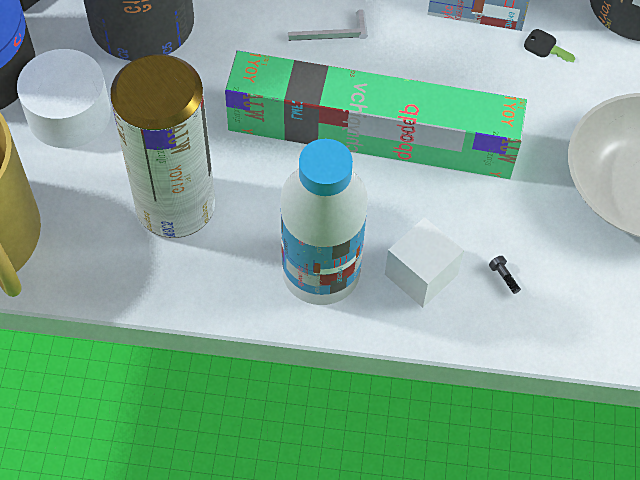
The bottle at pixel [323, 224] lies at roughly 687 mm from the camera.
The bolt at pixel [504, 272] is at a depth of 776 mm.
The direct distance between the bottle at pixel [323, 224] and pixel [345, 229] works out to 14 mm.
